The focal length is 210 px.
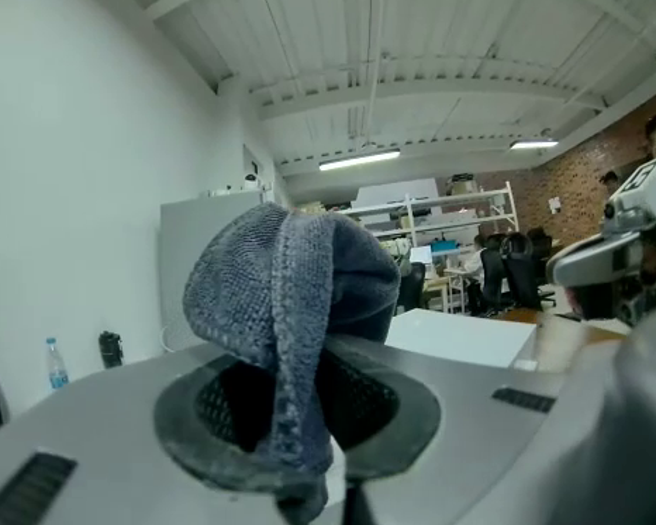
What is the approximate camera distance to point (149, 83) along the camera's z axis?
0.649m

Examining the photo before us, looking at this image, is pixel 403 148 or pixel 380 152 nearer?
pixel 380 152

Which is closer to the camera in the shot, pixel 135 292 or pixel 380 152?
pixel 135 292

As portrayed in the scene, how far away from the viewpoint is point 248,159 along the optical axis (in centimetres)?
154.2

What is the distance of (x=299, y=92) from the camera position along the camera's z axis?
1.806 m

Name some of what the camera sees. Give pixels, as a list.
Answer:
- cloth (290, 273)

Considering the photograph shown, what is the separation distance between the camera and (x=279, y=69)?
4.714 ft

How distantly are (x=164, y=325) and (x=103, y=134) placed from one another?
898mm

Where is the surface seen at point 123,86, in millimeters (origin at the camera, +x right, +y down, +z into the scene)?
(-933, -807, 494)

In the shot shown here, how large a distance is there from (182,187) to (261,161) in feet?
3.368

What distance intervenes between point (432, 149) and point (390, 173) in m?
0.866

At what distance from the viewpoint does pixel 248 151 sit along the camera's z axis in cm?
153.5

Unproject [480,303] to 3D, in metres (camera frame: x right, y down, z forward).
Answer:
(2.104, 0.603, 2.729)

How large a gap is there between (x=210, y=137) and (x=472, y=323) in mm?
1862

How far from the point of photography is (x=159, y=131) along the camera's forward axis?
0.797 meters

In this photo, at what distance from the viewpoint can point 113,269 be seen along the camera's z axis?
1.956 feet

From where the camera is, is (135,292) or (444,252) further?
(444,252)

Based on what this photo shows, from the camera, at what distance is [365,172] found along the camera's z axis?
359.5 centimetres
